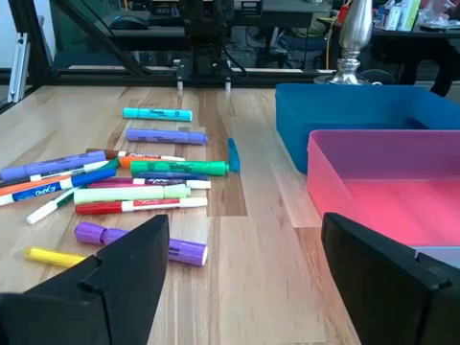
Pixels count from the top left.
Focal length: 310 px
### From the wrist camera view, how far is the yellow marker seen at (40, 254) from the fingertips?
236 millimetres

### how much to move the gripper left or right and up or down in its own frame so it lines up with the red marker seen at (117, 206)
left: 119 millimetres, down: 91 millimetres

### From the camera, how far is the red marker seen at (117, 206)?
322 millimetres

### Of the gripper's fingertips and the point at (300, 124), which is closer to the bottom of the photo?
the gripper's fingertips

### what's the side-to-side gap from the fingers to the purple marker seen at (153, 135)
left: 111 millimetres

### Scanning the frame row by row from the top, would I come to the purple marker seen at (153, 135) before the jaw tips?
yes

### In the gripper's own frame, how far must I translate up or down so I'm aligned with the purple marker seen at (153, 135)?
down: 55 millimetres

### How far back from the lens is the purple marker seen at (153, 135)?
461 millimetres

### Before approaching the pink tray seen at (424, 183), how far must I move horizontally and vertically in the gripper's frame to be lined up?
right: 245 millimetres, down: 94 millimetres

